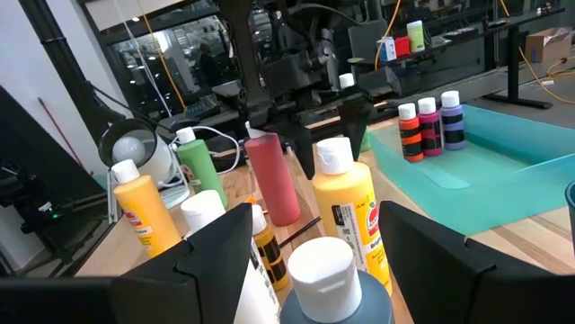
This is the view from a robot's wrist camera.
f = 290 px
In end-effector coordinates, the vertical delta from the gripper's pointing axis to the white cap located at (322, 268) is 1.2 in down.
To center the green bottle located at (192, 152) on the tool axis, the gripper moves 7.3 in left and 4.1 in down.
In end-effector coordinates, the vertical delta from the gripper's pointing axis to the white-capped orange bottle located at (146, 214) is 5.7 in down.
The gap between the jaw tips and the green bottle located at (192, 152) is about 17.1 in.
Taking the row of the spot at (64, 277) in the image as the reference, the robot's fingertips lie above it.
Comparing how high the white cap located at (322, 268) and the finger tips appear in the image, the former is lower.
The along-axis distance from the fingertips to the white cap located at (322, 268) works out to 0.2 in.
